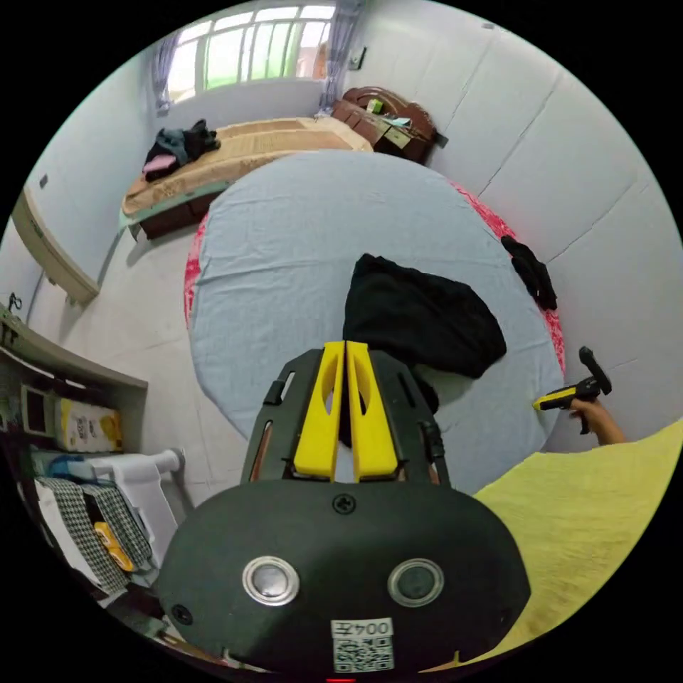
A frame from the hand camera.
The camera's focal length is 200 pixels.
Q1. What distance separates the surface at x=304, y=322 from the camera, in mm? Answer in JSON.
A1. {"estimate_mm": 409}

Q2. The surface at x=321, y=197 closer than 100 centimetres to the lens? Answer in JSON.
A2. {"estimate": true}

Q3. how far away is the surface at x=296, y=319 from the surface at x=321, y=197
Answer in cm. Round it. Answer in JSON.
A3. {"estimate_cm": 46}

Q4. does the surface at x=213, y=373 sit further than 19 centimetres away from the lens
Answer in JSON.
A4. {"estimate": true}

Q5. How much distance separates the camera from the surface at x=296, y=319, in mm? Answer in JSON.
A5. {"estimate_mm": 408}

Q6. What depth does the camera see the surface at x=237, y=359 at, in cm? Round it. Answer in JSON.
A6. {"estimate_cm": 36}

